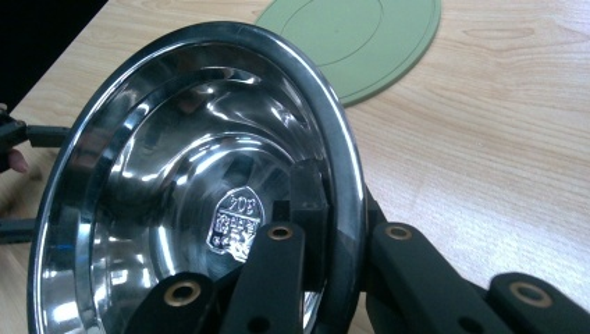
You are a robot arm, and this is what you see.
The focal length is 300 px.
### distance camera pixel (312, 18)
9.9 in

### Can you measure pixel (500, 131) to pixel (312, 18)?
6.7 in

### Between pixel (16, 110) and pixel (113, 18), what's the distance?
7.4 in

### Out of pixel (16, 110) and pixel (376, 177), which one is the farther away?
pixel (16, 110)

### How much distance separates the camera from pixel (113, 18)?
17.0 in

### Pixel (52, 100): less than 26 in from camera? (yes/no)
yes

